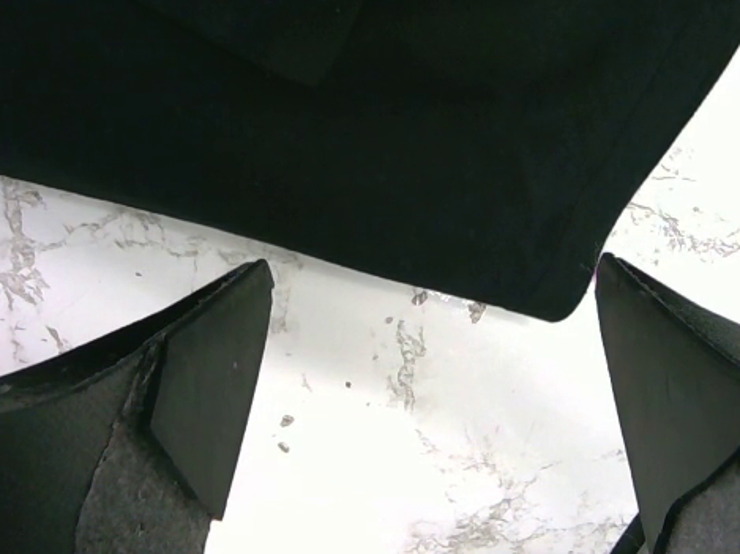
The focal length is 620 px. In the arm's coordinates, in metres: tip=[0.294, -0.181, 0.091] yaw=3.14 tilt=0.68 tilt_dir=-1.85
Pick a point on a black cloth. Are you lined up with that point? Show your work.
Black cloth: at (406, 51)
Spot straight below the gripper: (386, 200)
Offset right in the picture ≈ 0.008 m
Offset up in the picture ≈ 0.052 m
Picture right, in the arm's axes = (cos(yaw), sin(yaw)) = (cos(3.14), sin(3.14)) = (-1.000, 0.002)
Picture up, in the arm's axes = (-sin(yaw), cos(yaw)) = (-0.002, -1.000)
Move = offset right · picture right + offset up · picture up = 0.008 · (-1.000, 0.002) + 0.052 · (-0.002, -1.000) = (-0.008, -0.052) m
Target = tip + move = (0.294, -0.181) + (-0.008, -0.052) = (0.286, -0.233) m
Distance to move = √((-0.008)² + (-0.052)²) = 0.053 m
Lined up (within 0.02 m)? 0.053 ≥ 0.02, so no
